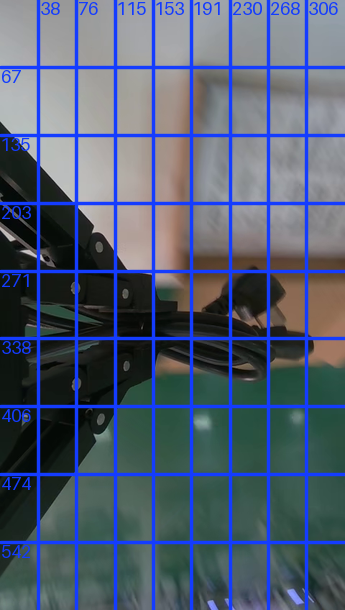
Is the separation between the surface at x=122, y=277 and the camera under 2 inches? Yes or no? no
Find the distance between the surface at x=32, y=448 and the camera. approx. 3.4 inches
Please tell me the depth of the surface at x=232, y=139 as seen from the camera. approx. 10.9 inches
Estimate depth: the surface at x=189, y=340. approx. 5.9 inches
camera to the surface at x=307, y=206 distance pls approx. 13.0 inches
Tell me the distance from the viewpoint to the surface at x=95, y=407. approx. 3.8 inches
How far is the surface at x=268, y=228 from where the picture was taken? approx. 13.5 inches
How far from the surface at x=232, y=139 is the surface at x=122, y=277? approx. 9.0 inches
